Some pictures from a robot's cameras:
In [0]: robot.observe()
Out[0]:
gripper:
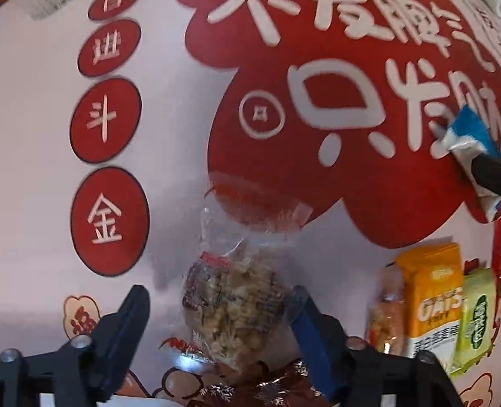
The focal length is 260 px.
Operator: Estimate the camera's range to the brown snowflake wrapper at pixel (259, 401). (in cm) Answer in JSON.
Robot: {"result_cm": 10.6}
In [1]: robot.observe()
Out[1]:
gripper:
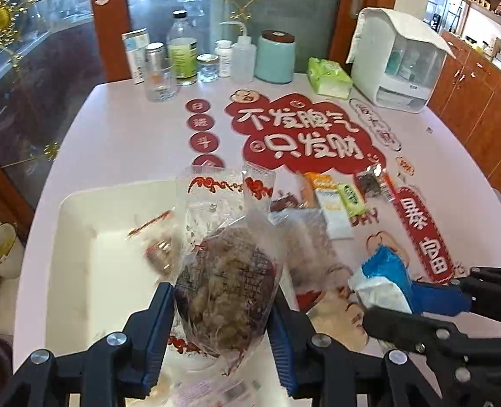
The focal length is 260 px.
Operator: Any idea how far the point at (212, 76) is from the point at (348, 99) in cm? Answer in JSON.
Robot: {"result_cm": 38.2}
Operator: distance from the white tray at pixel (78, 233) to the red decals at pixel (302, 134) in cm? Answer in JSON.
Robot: {"result_cm": 45.1}
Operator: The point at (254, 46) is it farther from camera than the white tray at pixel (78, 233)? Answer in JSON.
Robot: {"result": true}
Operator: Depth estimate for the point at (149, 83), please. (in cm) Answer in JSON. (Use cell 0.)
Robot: {"result_cm": 14.7}
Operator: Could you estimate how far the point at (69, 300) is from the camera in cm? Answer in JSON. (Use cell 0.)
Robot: {"result_cm": 12.8}
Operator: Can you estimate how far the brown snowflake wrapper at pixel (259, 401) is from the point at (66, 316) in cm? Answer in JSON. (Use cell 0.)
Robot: {"result_cm": 12.9}
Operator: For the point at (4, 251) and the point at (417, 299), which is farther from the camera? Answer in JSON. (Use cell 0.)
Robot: {"result": "point at (4, 251)"}
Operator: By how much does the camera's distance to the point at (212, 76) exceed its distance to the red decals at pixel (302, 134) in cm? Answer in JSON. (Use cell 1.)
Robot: {"result_cm": 10.9}
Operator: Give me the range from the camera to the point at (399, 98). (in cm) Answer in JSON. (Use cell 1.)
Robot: {"result_cm": 67.2}
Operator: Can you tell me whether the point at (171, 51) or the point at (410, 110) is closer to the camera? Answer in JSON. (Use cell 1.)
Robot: {"result": "point at (171, 51)"}
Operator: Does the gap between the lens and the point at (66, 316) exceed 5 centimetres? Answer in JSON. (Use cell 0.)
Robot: {"result": true}
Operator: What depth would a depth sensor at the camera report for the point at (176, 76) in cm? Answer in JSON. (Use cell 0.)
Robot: {"result_cm": 14.7}
